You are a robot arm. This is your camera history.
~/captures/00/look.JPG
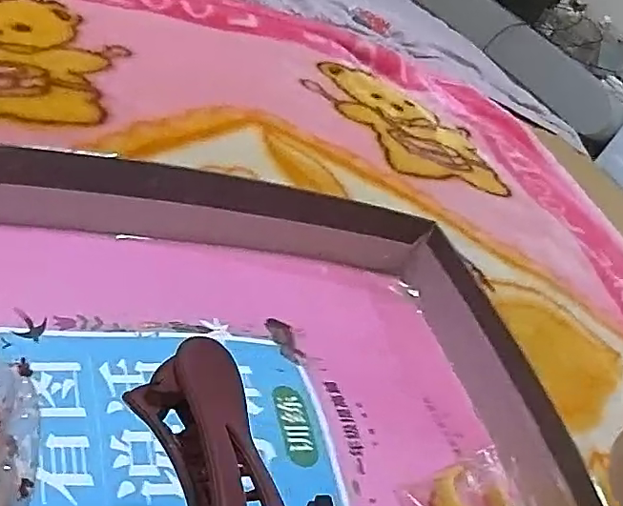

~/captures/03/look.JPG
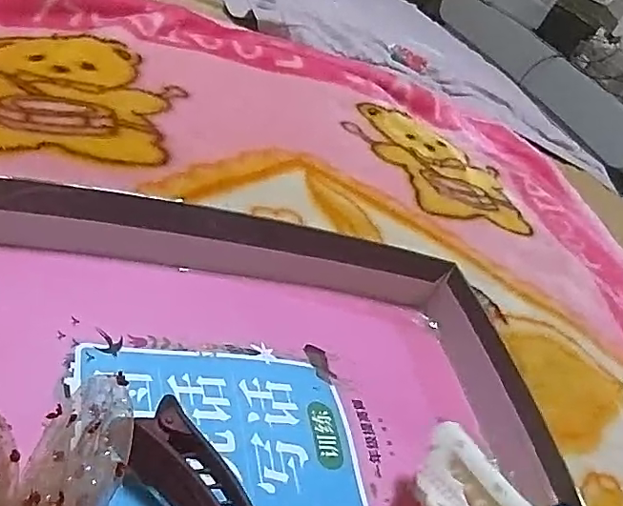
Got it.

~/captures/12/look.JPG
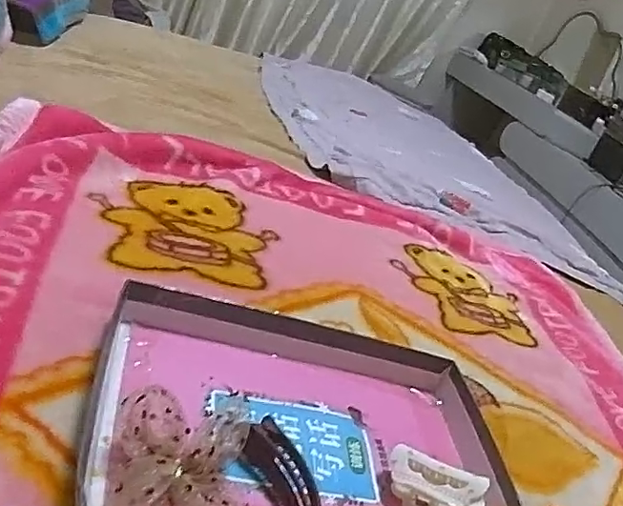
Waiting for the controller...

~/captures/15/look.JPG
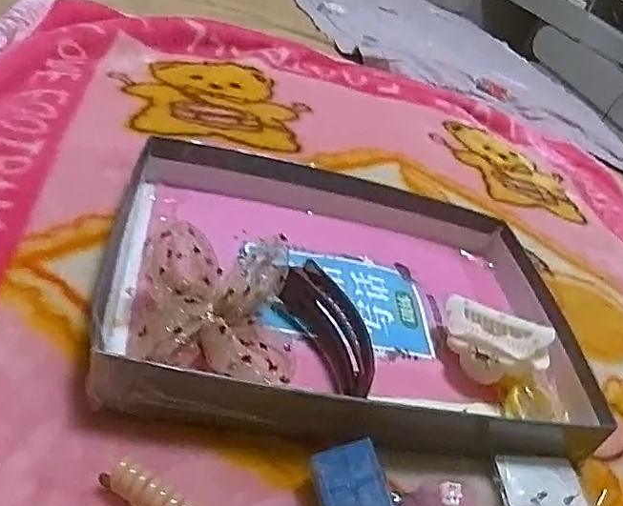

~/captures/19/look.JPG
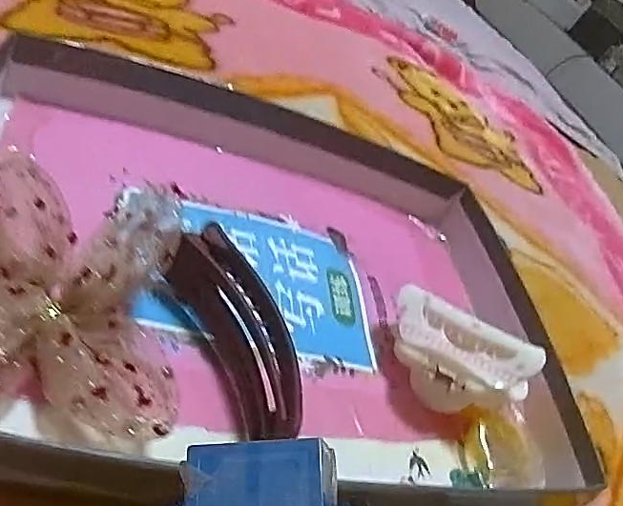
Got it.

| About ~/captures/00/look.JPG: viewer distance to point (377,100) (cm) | 57 |
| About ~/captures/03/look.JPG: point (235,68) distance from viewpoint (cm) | 56 |
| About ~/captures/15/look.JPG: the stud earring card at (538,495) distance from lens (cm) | 28 |
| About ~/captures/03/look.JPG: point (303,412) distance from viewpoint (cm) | 26 |
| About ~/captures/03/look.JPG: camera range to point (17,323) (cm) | 23 |
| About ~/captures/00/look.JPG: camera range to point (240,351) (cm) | 23 |
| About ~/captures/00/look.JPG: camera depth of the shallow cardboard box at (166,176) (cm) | 25 |
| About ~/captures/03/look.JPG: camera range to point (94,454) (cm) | 16 |
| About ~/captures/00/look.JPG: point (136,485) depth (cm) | 16 |
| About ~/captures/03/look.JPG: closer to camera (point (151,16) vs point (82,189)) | point (82,189) |
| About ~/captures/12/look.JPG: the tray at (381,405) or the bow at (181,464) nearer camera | bow |
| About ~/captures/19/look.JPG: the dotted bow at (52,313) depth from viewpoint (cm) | 17 |
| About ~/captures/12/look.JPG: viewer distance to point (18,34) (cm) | 109 |
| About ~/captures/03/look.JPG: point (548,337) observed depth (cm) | 44 |
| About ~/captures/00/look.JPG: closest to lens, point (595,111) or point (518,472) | point (518,472) |
